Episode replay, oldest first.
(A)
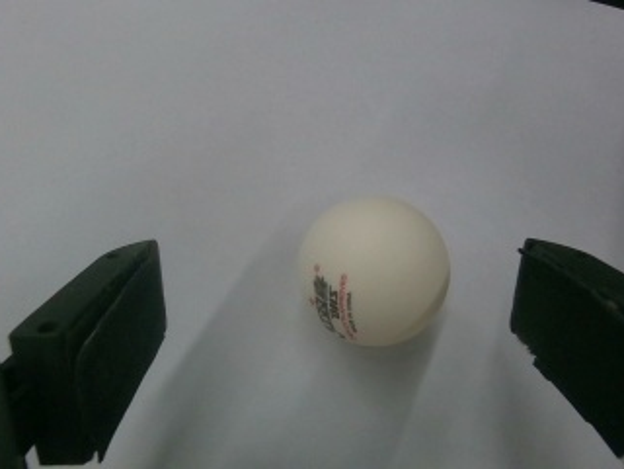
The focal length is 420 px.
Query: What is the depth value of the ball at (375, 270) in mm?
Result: 99 mm
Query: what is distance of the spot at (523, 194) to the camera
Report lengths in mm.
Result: 170 mm
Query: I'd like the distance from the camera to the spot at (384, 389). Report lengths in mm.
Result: 117 mm
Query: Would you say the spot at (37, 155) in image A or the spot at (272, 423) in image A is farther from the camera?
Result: the spot at (37, 155) in image A
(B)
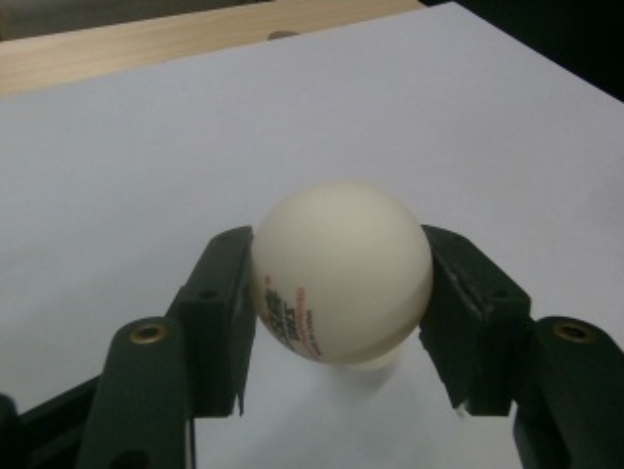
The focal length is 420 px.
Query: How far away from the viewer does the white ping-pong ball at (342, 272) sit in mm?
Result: 65 mm
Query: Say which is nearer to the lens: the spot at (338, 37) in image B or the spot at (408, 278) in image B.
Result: the spot at (408, 278) in image B
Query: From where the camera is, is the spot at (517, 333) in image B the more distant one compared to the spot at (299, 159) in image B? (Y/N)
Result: N
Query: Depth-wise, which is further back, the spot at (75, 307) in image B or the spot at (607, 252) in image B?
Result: the spot at (607, 252) in image B
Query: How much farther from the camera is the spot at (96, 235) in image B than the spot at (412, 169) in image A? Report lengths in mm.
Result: 44 mm
